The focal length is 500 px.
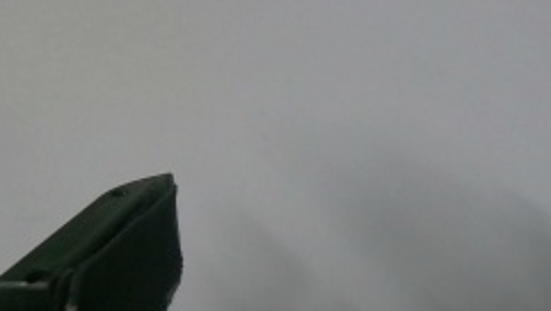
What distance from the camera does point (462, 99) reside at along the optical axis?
0.570 feet

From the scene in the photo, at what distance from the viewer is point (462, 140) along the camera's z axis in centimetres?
16.2

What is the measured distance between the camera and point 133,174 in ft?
0.581

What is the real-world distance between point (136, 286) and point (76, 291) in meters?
0.014

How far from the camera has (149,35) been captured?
0.225 metres

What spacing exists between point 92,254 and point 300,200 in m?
0.096

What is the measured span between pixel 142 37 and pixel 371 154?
118 millimetres

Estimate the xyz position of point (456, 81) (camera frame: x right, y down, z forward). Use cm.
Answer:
(6.7, -2.8, 17.9)

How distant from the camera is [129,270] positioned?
75 mm

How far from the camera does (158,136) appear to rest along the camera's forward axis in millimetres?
187

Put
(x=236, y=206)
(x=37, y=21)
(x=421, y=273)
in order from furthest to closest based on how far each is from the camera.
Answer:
(x=37, y=21) > (x=236, y=206) > (x=421, y=273)

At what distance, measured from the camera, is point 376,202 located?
154mm

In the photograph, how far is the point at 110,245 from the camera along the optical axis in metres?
0.071

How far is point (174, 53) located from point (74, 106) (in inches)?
1.73

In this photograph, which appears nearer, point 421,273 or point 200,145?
point 421,273

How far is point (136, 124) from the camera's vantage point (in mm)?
192

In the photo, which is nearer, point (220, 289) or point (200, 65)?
point (220, 289)

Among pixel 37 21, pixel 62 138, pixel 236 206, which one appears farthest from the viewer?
pixel 37 21

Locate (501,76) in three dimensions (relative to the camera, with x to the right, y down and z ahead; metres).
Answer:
(0.084, -0.030, 0.177)

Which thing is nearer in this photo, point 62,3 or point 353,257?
point 353,257

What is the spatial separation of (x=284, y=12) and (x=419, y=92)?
7.5 cm

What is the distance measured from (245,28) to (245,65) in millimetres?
23

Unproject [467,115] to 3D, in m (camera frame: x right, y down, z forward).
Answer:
(0.068, -0.014, 0.169)
